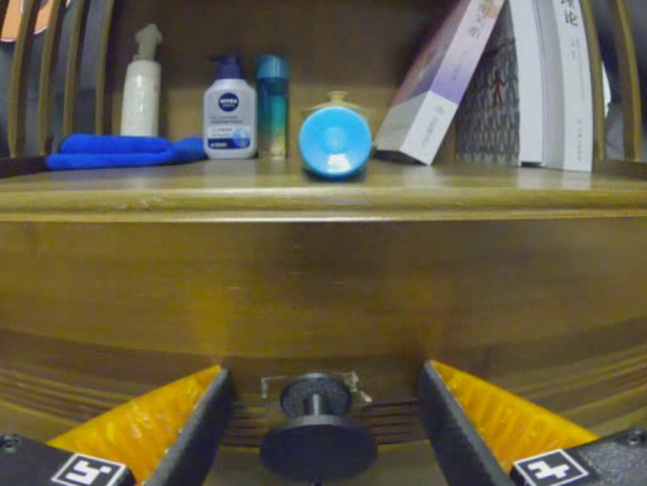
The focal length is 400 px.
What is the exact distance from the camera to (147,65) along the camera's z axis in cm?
38.7

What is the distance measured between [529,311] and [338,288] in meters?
0.08

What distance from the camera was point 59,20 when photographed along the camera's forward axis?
0.27m

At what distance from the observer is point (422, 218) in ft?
0.44

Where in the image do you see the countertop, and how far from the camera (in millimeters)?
[547,194], 140 millimeters

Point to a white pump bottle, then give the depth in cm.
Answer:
(141, 88), 39.0 cm

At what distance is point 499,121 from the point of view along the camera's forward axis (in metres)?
0.36

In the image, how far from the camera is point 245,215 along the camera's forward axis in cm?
13.4

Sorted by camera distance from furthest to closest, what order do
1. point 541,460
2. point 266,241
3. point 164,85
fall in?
point 164,85 → point 266,241 → point 541,460

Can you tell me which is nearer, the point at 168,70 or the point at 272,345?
the point at 272,345

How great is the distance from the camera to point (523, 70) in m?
0.30

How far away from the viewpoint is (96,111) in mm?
411

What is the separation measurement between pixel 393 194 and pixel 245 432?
0.13 meters

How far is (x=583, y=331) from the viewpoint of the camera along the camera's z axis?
154mm

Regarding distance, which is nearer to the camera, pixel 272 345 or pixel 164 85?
pixel 272 345

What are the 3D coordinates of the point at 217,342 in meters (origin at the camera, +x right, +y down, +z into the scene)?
(-0.040, 0.044, 0.144)

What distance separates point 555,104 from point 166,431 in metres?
0.39

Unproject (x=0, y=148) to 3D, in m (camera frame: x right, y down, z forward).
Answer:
(-0.278, -0.086, 0.245)

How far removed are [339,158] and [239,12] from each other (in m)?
0.40

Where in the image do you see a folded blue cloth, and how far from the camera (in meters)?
[115, 151], 0.322 meters

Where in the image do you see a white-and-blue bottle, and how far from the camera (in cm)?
(228, 112), 41.1 cm
